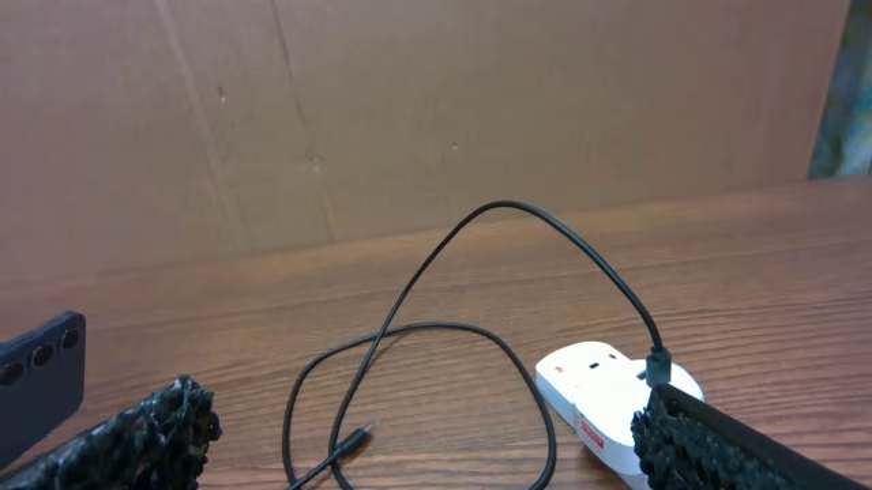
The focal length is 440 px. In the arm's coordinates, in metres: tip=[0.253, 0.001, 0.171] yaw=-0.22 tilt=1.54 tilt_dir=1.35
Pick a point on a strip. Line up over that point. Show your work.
Strip: pixel (600, 396)
Where the gripper would land: below the picture
Gap right in the picture ≈ 0.078 m
Gap up in the picture ≈ 0.119 m
Picture right, in the arm's axes = (cos(yaw), sin(yaw)) = (cos(-0.22), sin(-0.22)) = (0.976, -0.218)
Picture up, in the arm's axes = (-sin(yaw), cos(yaw)) = (0.218, 0.976)
Move = gap right × picture right + gap up × picture up = 0.078 × (0.976, -0.218) + 0.119 × (0.218, 0.976) = (0.102, 0.099) m
Target = tip + move = (0.253, 0.001) + (0.102, 0.099) = (0.355, 0.100) m
Distance to move = √(0.102² + 0.099²) = 0.142 m
Already lined up (within 0.02 m)? 0.142 ≥ 0.02, so no
